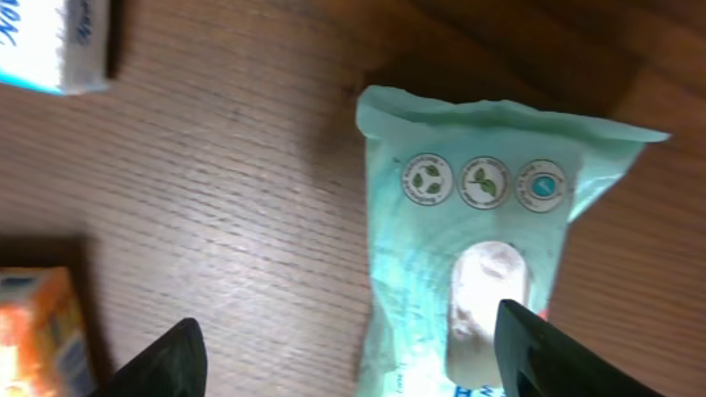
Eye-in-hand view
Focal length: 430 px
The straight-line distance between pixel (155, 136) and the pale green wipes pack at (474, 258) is 0.108 m.
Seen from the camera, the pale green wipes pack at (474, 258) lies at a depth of 0.118 m.
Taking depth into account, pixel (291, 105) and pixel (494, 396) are 0.108 m apart.
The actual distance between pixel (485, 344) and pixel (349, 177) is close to 0.066 m.
